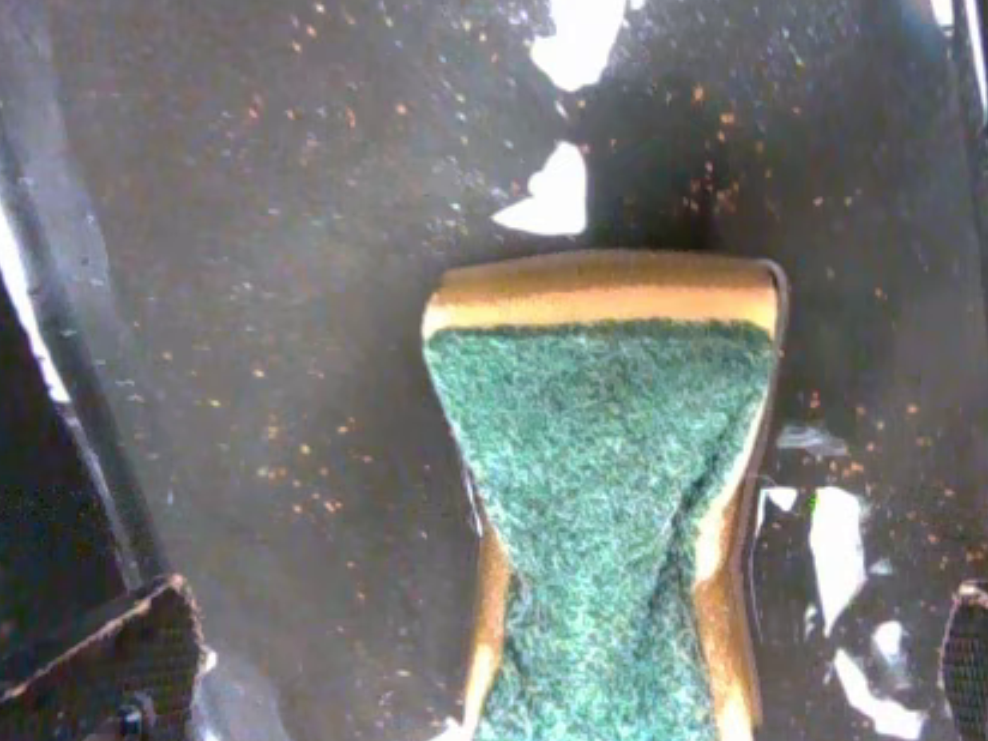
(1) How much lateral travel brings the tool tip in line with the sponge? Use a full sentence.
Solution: With respect to the gripper tips, the lateral displacement of the sponge is 0.4 cm right.
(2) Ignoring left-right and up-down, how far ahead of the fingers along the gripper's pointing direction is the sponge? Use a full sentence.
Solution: The remaining forward travel before the fingers are even with the sponge is 2.6 cm.
